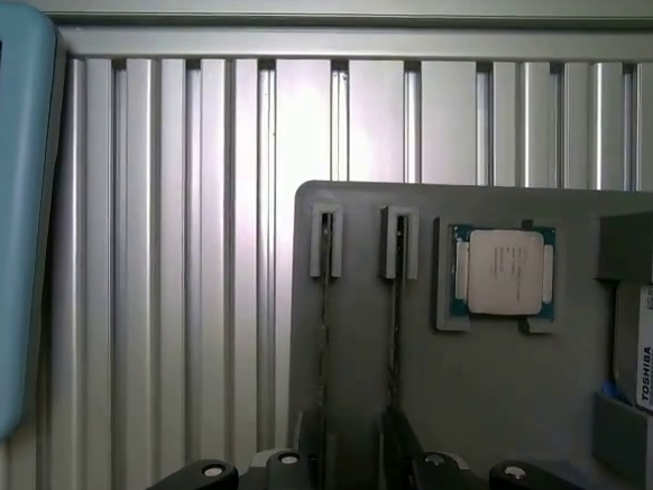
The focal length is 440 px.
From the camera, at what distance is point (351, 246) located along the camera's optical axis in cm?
23.3

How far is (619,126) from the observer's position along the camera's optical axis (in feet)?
0.81

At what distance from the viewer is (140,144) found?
0.24 meters

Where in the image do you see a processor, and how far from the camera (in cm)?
(504, 271), 22.0 cm

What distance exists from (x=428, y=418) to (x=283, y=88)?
194 mm

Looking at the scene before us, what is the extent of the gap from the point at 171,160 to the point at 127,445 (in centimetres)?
15.7

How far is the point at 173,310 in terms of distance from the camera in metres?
0.24

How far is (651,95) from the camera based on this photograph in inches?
9.77

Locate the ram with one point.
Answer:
(323, 321)

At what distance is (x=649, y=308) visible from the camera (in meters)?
0.20

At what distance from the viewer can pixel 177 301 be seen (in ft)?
0.78

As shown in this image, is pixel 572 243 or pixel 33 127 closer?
pixel 33 127

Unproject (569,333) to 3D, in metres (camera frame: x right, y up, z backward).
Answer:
(0.129, -0.047, -0.234)

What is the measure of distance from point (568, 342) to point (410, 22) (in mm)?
193

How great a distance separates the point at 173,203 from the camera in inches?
9.41

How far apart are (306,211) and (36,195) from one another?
13.0 cm

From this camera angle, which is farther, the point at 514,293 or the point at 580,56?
the point at 580,56

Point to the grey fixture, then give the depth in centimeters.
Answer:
(487, 410), 23.1 centimeters

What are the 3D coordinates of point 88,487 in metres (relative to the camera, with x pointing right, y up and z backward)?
(-0.130, -0.132, -0.232)

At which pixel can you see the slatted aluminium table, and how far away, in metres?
[184, 265], 0.238 metres

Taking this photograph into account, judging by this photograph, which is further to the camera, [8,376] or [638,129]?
[638,129]
